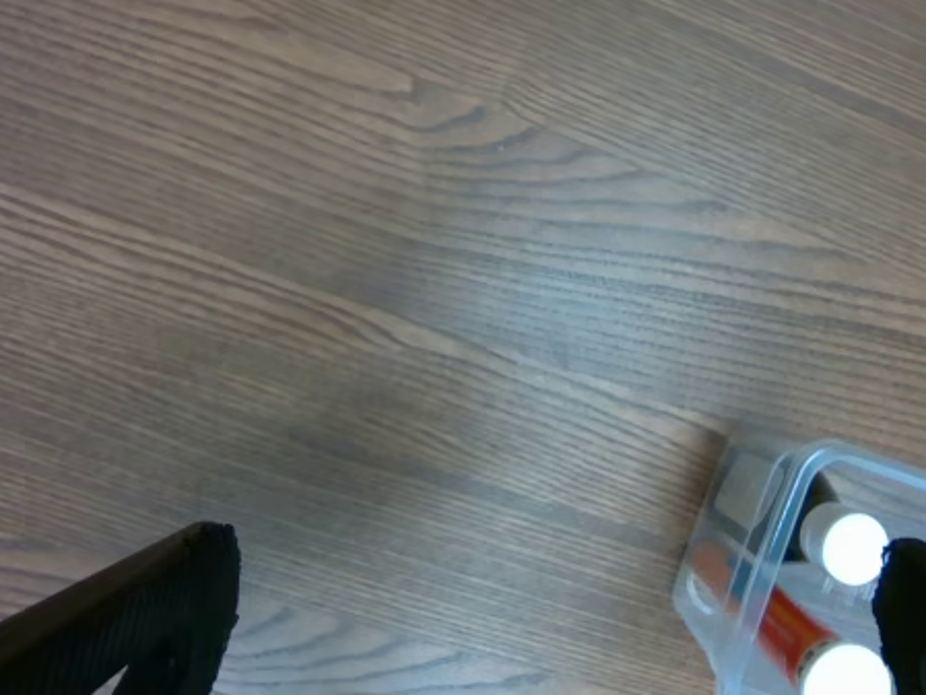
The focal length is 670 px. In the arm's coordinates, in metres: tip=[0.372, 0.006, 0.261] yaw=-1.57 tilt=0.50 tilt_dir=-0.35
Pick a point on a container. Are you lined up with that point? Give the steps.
Container: pixel (792, 489)
Going straight down, the gripper lands at: (459, 391)
Gap right in the image ~ 0.141 m
Gap up in the image ~ -0.036 m
Image right, in the arm's axes = (cos(yaw), sin(yaw)) = (cos(-1.57), sin(-1.57)) = (0.001, -1.000)
Image up, in the arm's axes = (-sin(yaw), cos(yaw)) = (1.000, 0.001)
Move = gap right * image right + gap up * image up = 0.141 * (0.001, -1.000) + (-0.036) * (1.000, 0.001) = (-0.036, -0.141) m
New position = tip + move = (0.372, 0.006) + (-0.036, -0.141) = (0.336, -0.135) m
Length of the move = sqrt((-0.036)**2 + (-0.141)**2) = 0.146 m
Lined up (within 0.02 m)? 0.146 >= 0.02, so no
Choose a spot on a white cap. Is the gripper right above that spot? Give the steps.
White cap: pixel (844, 537)
Going straight down, the gripper lands at: (459, 391)
Gap right in the image ~ 0.151 m
Gap up in the image ~ -0.050 m
Image right, in the arm's axes = (cos(yaw), sin(yaw)) = (cos(-1.57), sin(-1.57)) = (0.001, -1.000)
Image up, in the arm's axes = (-sin(yaw), cos(yaw)) = (1.000, 0.001)
Move = gap right * image right + gap up * image up = 0.151 * (0.001, -1.000) + (-0.050) * (1.000, 0.001) = (-0.050, -0.151) m
New position = tip + move = (0.372, 0.006) + (-0.050, -0.151) = (0.322, -0.145) m
Length of the move = sqrt((-0.050)**2 + (-0.151)**2) = 0.159 m
Lined up (within 0.02 m)? 0.159 >= 0.02, so no
